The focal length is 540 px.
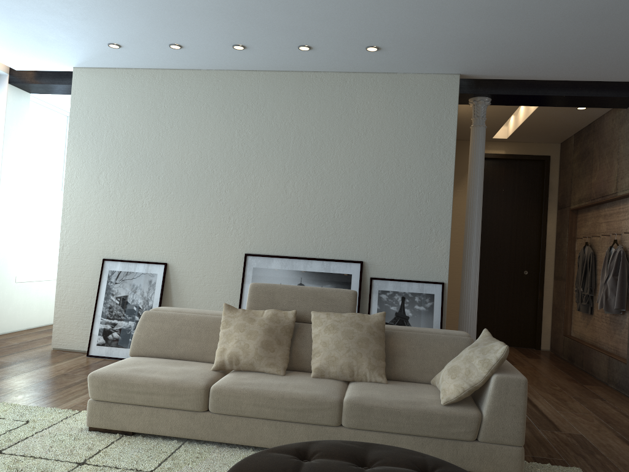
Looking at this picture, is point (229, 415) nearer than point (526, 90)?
Yes

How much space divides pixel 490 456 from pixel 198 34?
12.9 feet

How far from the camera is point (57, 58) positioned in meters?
5.55

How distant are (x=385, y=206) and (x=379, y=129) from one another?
76 cm

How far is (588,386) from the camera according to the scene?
18.3 feet

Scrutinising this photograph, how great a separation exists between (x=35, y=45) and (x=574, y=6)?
15.4ft

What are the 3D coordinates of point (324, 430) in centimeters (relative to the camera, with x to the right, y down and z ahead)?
(6, 111, 310)

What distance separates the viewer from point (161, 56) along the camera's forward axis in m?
5.31

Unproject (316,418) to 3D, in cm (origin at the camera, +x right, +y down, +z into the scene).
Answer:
(1, 104, 310)

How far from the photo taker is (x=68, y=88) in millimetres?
6291

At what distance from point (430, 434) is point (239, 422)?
3.56ft

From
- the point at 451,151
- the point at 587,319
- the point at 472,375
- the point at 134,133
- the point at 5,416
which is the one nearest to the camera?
the point at 472,375

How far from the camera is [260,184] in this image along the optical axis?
548 cm

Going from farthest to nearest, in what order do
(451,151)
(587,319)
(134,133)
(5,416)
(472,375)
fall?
(587,319)
(134,133)
(451,151)
(5,416)
(472,375)

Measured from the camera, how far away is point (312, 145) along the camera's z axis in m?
5.42

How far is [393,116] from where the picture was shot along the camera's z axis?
5319mm

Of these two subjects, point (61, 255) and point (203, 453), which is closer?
point (203, 453)

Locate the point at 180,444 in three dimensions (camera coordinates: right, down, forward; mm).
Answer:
(-787, 1223, 3195)

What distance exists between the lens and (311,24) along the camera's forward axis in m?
4.33

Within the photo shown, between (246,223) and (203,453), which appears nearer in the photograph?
(203,453)

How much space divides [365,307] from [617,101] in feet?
10.7

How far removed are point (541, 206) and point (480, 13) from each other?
15.4 ft

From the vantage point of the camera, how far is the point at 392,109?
532 centimetres
